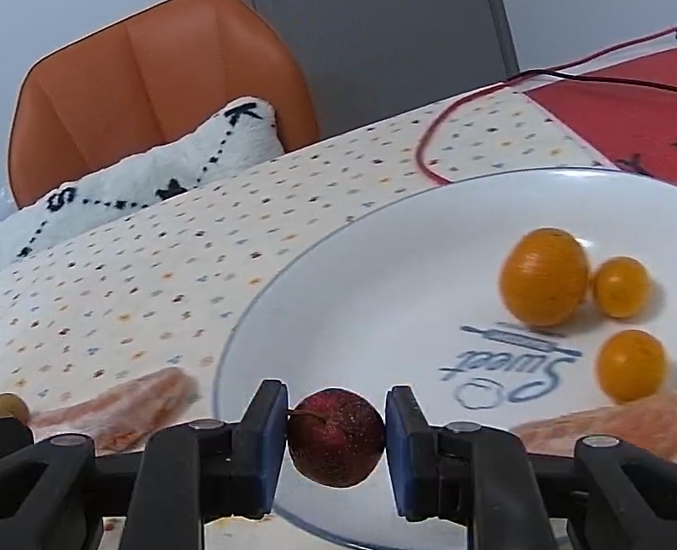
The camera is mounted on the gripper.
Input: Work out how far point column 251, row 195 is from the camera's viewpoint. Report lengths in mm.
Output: ~493 mm.
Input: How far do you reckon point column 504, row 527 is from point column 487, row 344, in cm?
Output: ~18.8 cm.
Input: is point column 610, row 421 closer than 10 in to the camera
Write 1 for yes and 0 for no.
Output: 1
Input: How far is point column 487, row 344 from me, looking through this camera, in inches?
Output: ~9.9 in.
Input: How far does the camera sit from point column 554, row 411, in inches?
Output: ~8.3 in.
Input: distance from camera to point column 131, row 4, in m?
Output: ~1.667 m.
